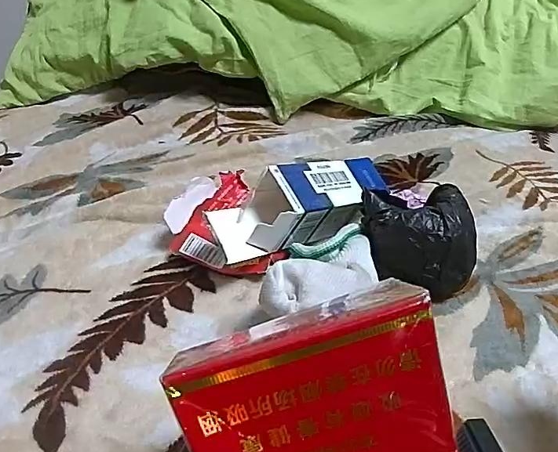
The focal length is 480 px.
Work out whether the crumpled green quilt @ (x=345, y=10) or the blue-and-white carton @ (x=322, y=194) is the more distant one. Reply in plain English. Looks like the crumpled green quilt.
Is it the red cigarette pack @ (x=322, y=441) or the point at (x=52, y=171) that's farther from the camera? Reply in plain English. It's the point at (x=52, y=171).
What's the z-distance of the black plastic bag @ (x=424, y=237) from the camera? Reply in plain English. 26.3cm, roughly.
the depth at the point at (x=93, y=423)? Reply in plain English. I'd estimate 19.5cm.
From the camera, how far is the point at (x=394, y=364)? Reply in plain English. 8.6cm.
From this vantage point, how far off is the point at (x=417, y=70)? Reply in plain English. Maybe 59.6cm.
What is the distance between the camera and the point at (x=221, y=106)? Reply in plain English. That's 56.9cm.
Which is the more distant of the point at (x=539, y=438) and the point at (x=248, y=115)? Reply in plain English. It's the point at (x=248, y=115).
